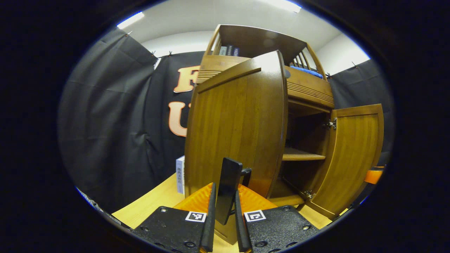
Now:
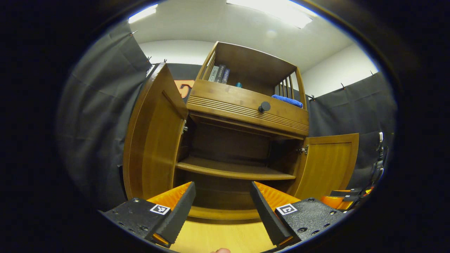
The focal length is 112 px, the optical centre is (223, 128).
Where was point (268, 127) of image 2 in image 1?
[290, 97]
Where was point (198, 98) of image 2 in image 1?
[208, 72]
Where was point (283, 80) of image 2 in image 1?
[297, 58]
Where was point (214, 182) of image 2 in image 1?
hidden
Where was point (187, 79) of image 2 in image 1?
[197, 65]
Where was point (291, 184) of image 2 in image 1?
[321, 165]
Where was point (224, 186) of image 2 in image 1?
hidden
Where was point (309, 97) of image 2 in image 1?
[325, 75]
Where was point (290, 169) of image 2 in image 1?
[319, 148]
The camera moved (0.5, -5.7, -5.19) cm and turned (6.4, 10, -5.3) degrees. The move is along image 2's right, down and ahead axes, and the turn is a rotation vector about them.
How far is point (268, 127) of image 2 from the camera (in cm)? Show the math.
In image 1: (290, 97)
Lens distortion: too large to triangulate
Depth ≈ 41.5 cm
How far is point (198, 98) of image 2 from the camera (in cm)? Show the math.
In image 1: (208, 72)
Lens distortion: too large to triangulate
Depth ≈ 39.4 cm
